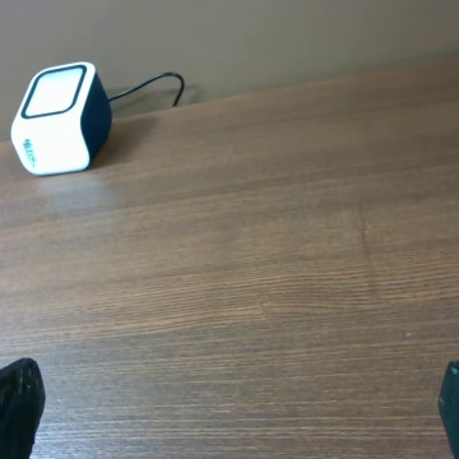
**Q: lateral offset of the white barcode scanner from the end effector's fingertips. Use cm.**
Looks like 20.2 cm to the left.

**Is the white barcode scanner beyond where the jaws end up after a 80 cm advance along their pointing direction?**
nope

